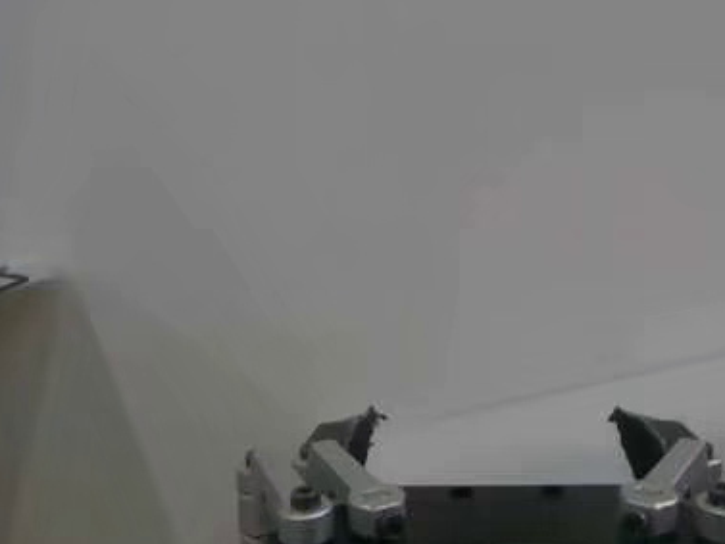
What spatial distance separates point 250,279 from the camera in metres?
0.690

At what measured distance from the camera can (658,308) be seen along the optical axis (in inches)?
25.96

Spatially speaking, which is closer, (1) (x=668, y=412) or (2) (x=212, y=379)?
(1) (x=668, y=412)

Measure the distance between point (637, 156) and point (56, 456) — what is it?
712mm

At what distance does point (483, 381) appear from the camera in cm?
69.5

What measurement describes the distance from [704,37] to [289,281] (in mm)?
496

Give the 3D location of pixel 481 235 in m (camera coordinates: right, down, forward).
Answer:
(0.127, -0.038, 0.659)

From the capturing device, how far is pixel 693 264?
64.5 cm

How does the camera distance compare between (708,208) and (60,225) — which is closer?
(708,208)

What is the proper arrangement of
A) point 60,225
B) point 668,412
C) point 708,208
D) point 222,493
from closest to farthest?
point 668,412, point 708,208, point 60,225, point 222,493

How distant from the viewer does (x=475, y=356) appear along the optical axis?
0.689m

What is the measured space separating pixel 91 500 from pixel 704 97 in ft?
2.639

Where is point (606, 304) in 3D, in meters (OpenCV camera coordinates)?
(0.268, 0.036, 0.664)

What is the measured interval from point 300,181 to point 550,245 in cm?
26.9

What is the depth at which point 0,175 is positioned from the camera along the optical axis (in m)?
0.690

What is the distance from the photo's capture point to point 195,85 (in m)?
0.652

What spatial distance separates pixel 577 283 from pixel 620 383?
0.399ft

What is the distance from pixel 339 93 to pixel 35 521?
592 millimetres

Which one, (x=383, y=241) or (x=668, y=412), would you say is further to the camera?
(x=383, y=241)

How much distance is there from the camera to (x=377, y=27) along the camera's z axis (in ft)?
2.042

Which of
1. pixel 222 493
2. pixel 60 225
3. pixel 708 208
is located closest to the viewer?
pixel 708 208

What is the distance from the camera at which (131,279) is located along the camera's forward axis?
0.701m

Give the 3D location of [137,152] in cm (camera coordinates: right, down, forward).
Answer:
(-22.0, -11.8, 67.1)
